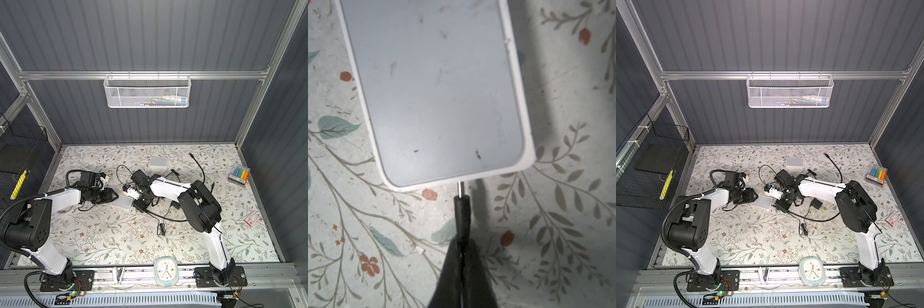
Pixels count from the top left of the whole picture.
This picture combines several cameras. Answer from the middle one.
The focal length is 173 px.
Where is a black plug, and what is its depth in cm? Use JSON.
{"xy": [462, 213], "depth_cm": 8.2}
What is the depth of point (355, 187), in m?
0.11
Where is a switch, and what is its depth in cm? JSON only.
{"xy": [439, 93], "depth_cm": 7.3}
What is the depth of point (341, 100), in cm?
10.6
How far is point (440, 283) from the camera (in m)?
0.06
